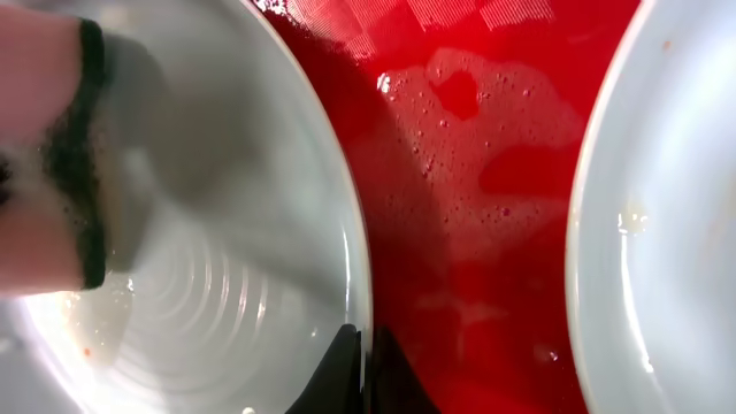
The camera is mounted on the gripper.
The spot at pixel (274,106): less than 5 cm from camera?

nope

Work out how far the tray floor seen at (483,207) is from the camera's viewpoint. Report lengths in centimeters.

9.0 cm

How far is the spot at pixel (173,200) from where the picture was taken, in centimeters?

11.3 cm

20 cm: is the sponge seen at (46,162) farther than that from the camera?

nope

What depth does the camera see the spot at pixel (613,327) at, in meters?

0.077 m

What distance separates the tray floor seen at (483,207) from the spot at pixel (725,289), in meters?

0.048 m

